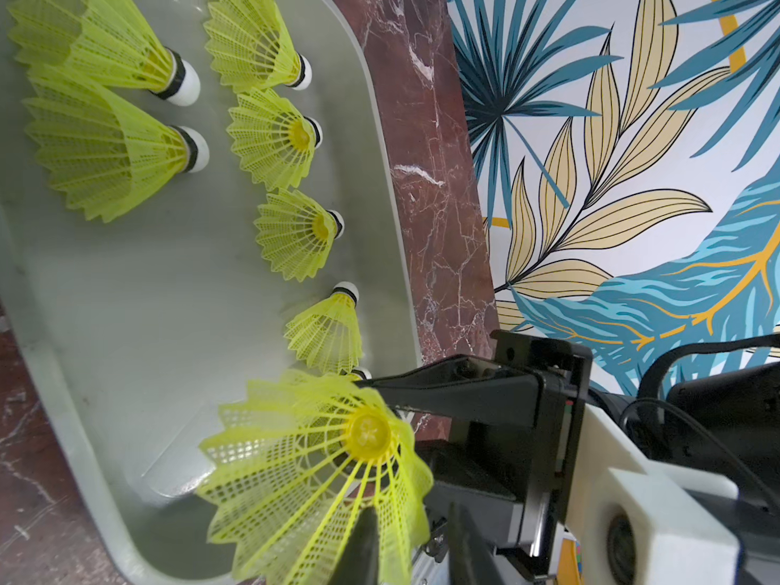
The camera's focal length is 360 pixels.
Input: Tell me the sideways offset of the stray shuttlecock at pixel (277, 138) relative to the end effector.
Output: I'd say 11.3 centimetres to the left.
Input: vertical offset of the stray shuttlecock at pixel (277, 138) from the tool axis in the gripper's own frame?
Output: Go 7.9 centimetres up.
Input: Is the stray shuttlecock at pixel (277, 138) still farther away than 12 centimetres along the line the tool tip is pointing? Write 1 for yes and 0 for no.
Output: 1
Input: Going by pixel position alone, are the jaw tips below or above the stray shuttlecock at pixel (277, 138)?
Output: The jaw tips appear below the stray shuttlecock at pixel (277, 138) in the image.
